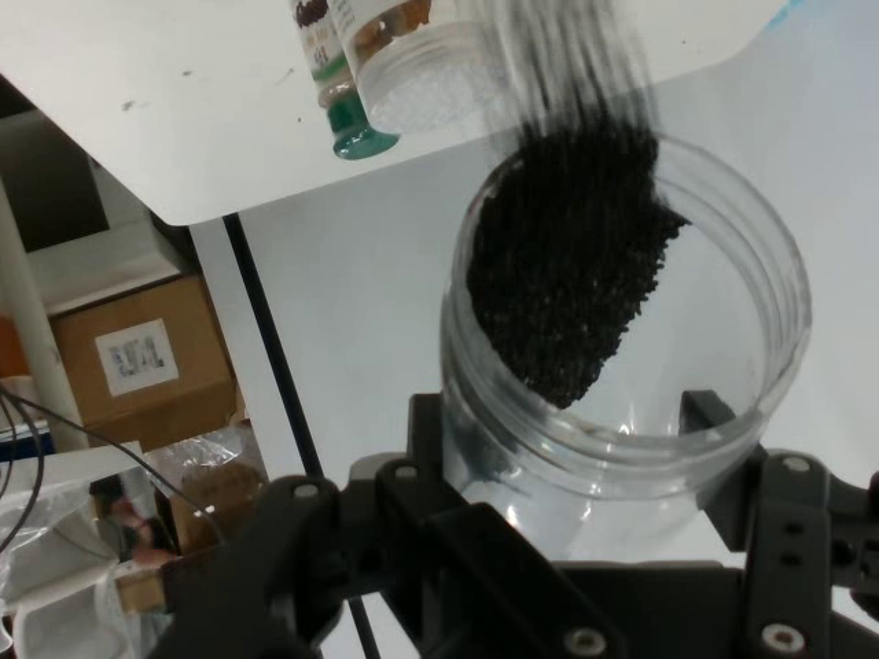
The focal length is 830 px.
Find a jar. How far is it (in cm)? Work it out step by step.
Pixel: (426, 69)
Edges: (354, 74), (481, 29)
Apparent size = sqrt((481 - 354)^2 + (74 - 29)^2) = 135 px
True size ≈ 5.4 cm
Depth = focal length * true size / apparent size = 830 * 5.4 / 135 = 33.2 cm
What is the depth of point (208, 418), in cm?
127.6
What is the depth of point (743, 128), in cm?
105.0
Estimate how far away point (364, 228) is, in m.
1.116
